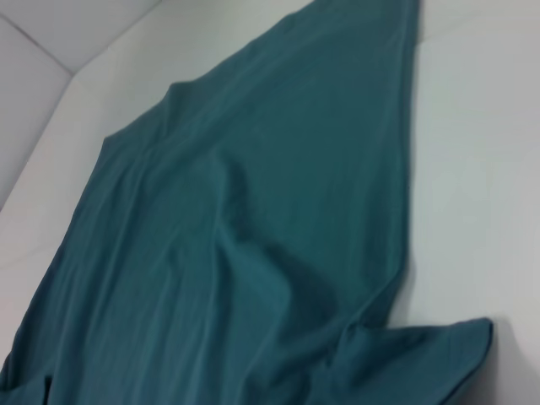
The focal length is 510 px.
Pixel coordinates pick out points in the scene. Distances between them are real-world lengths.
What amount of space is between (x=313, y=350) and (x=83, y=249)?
402mm

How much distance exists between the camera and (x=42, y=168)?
3.231 feet

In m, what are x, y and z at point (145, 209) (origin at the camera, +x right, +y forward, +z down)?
(-0.144, 0.569, 0.005)

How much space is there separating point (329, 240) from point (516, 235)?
0.395 ft

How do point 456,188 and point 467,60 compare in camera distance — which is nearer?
point 456,188

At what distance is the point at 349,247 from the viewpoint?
1.094ft

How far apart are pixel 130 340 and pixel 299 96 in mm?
271

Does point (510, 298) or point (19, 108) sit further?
point (19, 108)

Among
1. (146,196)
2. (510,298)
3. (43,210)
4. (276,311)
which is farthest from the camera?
(43,210)

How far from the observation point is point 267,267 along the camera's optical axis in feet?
1.225

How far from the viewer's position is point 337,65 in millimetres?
478

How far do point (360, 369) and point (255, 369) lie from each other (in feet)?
0.251

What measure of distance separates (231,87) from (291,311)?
0.354 meters

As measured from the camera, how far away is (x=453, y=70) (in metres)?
0.374

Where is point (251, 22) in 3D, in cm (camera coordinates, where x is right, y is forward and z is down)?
(-3.3, 70.5, -25.1)

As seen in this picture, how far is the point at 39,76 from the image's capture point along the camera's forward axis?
46.96 inches

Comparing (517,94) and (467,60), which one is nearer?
(517,94)

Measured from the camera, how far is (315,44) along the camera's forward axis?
1.740 feet

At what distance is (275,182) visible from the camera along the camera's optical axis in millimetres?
436

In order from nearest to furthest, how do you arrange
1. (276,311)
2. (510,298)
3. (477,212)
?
1. (510,298)
2. (477,212)
3. (276,311)

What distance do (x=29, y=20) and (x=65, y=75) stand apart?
14.4 cm

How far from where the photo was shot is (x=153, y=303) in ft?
1.481

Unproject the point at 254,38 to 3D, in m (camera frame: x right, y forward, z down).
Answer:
(-0.026, 0.659, -0.214)
